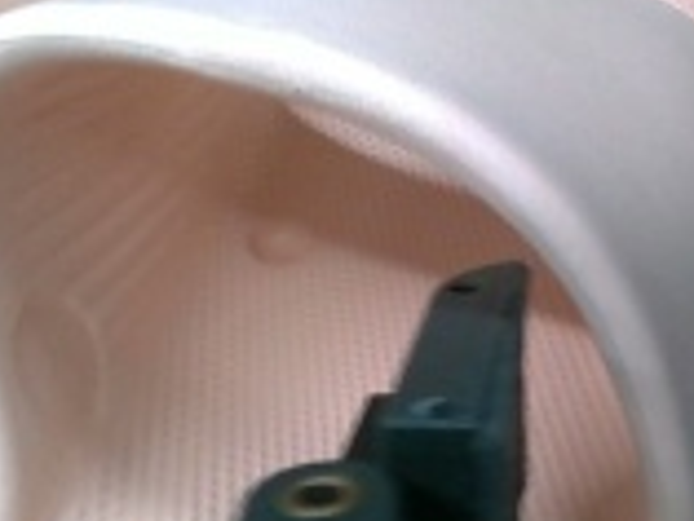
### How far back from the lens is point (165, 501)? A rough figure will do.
around 141 mm

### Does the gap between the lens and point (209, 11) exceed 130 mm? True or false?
false

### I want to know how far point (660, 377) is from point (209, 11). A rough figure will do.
around 51 mm

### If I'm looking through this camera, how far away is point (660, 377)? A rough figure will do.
around 79 mm

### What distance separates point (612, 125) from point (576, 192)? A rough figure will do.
around 14 mm

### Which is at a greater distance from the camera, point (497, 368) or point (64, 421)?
point (64, 421)

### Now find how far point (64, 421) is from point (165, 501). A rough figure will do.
around 17 mm

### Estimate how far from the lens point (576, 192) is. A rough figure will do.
around 80 mm

